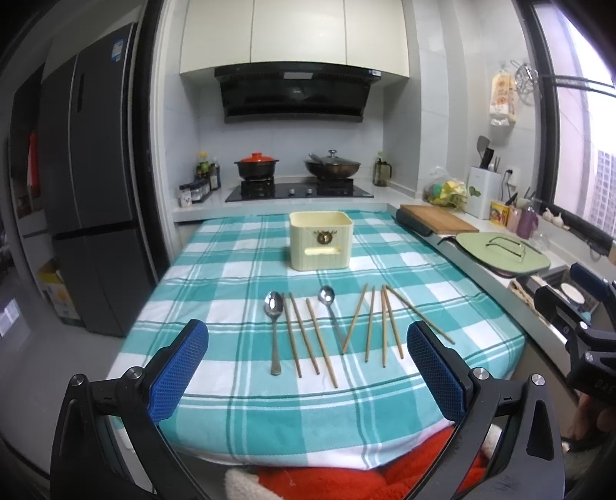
**Question:** How far does the point at <455, 289> lie from the point of view of this shot? Use a full sentence.
**Answer:** The depth at the point at <455, 289> is 532 millimeters.

**Question:** Which of the point at <456, 347> and the point at <447, 198> is at the front, depth-wise? Use a full sentence.
**Answer:** Of the point at <456, 347> and the point at <447, 198>, the camera is closer to the point at <456, 347>.

**Question:** Find how much deeper the point at <165, 242> is than the point at <217, 423> in this image. Use a full sentence.
**Answer:** The point at <165, 242> is more remote from the camera than the point at <217, 423> by 716 millimeters.

**Question:** Camera distance of the point at <256, 337>? Use a full sentence.
**Answer:** The distance from the camera to the point at <256, 337> comes out to 414 millimeters.

**Question:** Let me check the distance from the point at <217, 423> to the point at <456, 347>. Use a full sentence.
**Answer:** The straight-line distance between the point at <217, 423> and the point at <456, 347> is 424 millimeters.

**Question:** Measure how far the point at <455, 289> and the point at <165, 242> are from each other. Use a full sentence.
**Answer:** Measured point to point, the point at <455, 289> and the point at <165, 242> are 1139 millimeters apart.

